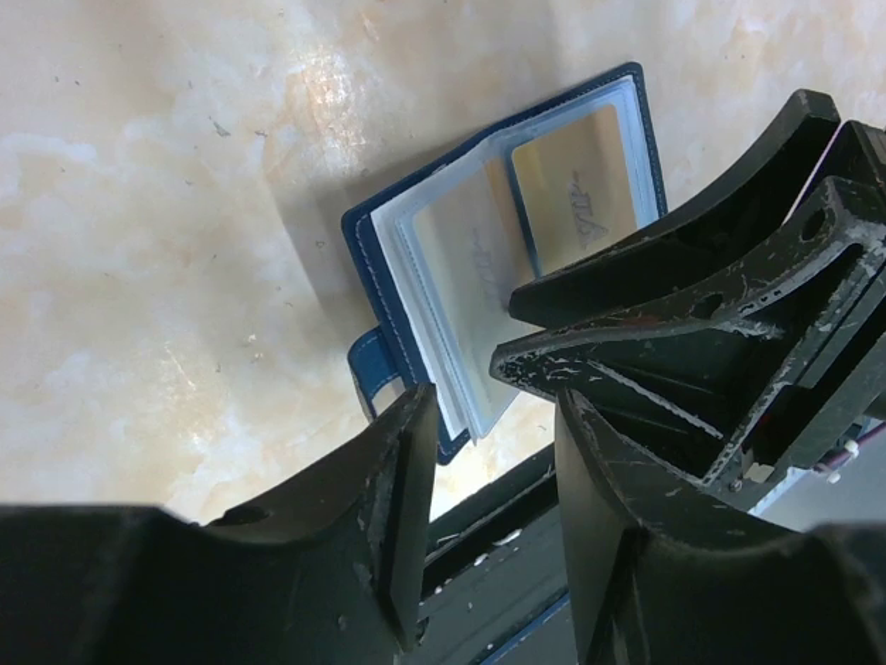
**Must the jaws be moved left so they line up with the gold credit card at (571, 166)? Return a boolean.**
False

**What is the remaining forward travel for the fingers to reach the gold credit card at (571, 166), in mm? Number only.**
122

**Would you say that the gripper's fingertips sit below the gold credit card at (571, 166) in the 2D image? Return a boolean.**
True

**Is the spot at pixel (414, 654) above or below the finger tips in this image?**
Below

